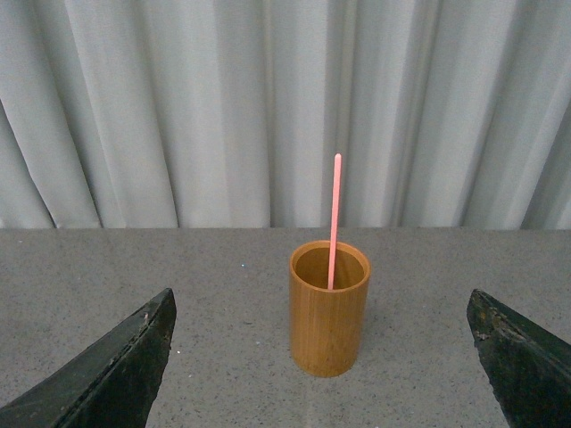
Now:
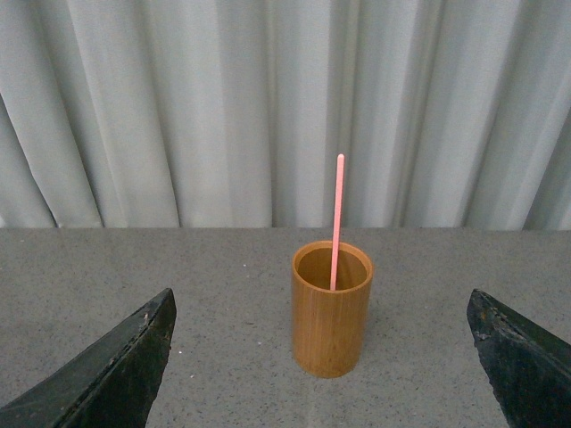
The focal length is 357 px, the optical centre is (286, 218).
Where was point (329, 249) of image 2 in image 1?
[327, 248]
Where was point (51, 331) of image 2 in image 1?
[49, 331]
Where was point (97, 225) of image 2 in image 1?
[96, 225]
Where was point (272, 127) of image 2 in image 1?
[270, 127]
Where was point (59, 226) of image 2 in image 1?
[57, 226]
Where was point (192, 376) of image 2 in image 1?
[190, 376]
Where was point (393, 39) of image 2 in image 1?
[389, 40]
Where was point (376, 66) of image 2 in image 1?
[374, 66]
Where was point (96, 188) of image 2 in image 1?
[95, 189]
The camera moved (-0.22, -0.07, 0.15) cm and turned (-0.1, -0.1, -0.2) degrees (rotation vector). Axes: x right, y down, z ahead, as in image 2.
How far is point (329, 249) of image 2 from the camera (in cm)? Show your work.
Match in image 1: (327, 248)
Lens distortion: small
With the camera's turn undone = (327, 248) rotated by (0.1, 0.1, 0.2) degrees = (328, 248)
Disparity in x = 328 - 329 = -1 px, too small to triangulate
Depth by eye ≈ 38.7 cm
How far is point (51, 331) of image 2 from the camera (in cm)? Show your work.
Match in image 1: (49, 331)
Lens distortion: small
With the camera's turn undone = (49, 331) rotated by (0.1, 0.1, 0.2) degrees = (50, 329)
Disparity in y = 329 - 331 = -2 px, too small to triangulate
Depth by eye ≈ 44.8 cm
